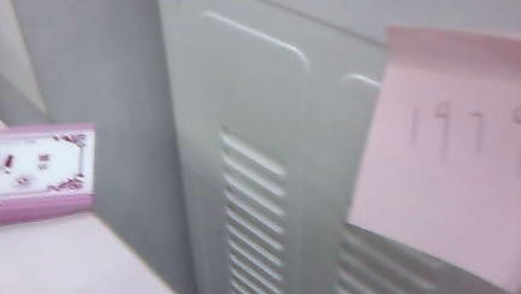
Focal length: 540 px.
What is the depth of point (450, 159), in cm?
18.3
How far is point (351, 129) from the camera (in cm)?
23.3
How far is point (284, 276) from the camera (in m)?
0.342
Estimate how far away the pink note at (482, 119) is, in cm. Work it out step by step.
True size ≈ 7.1 cm
Endpoints: (450, 263), (501, 40)
Size in the image = sqrt((501 - 450)^2 + (263 - 40)^2) = 229 px
Distance from the camera = focal length * true size / size in the image = 540 * 7.1 / 229 = 16.7 cm
